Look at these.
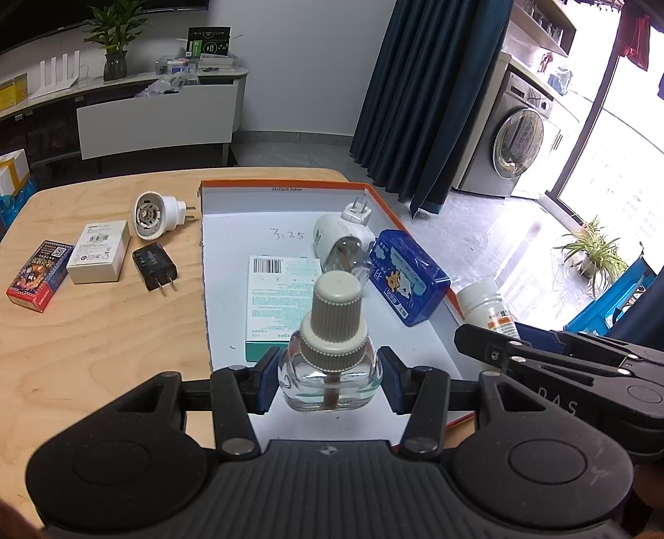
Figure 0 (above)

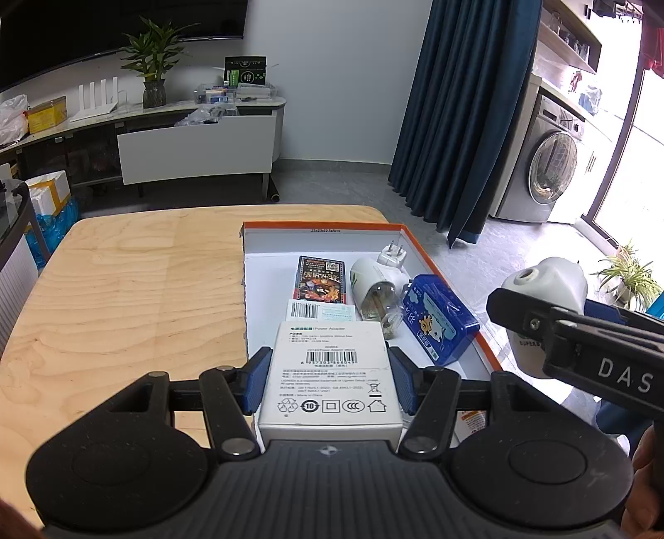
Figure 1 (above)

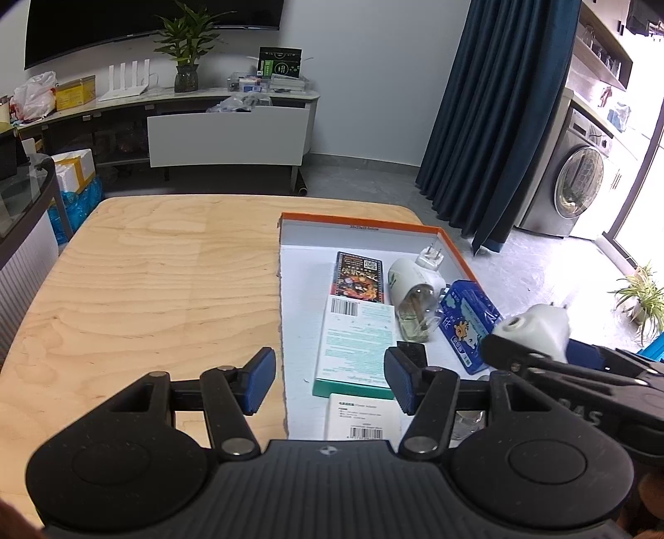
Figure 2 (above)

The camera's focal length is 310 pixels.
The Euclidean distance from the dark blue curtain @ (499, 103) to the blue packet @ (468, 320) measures 1187 millimeters.
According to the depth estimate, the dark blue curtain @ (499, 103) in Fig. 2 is 990 millimeters from the camera.
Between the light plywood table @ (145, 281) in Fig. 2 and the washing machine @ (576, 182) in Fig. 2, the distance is 2074 millimeters.
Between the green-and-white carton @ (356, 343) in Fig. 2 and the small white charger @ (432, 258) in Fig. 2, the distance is 170 millimeters.
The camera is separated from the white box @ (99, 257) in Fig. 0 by 249 millimeters.
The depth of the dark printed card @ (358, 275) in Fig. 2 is 360 millimeters.
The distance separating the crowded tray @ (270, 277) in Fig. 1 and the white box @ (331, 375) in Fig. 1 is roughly 283 millimeters.
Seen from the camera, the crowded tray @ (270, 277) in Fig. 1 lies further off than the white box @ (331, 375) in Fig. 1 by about 269 millimeters.
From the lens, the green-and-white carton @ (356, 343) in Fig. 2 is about 270 millimeters away.
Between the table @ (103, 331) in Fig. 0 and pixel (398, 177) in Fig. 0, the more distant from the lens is pixel (398, 177) in Fig. 0.
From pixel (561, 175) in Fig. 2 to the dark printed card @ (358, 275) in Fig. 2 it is 1698 millimeters.
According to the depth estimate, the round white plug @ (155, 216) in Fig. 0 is 307 millimeters from the camera.
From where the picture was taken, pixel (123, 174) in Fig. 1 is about 936 millimeters away.
